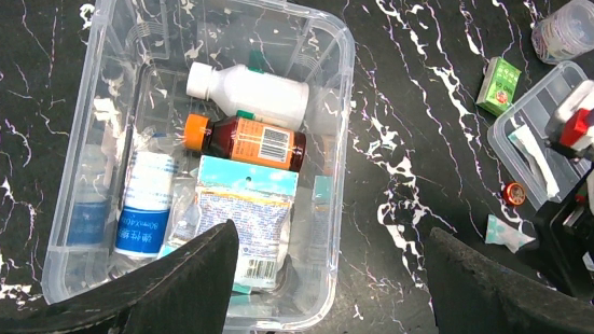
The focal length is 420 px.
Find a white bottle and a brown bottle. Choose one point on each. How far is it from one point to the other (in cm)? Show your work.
White bottle: at (271, 98), depth ≈ 35.6 cm
Brown bottle: at (235, 138), depth ≈ 34.2 cm
Gap across the image ≈ 4.4 cm
Depth gap = 35.6 - 34.2 = 1.4 cm
Distance = √(gap across the image² + depth gap²) = √(4.4² + 1.4²) = 4.6 cm
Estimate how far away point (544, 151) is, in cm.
49.1
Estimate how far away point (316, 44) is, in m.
0.318
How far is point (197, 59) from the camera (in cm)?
36.9
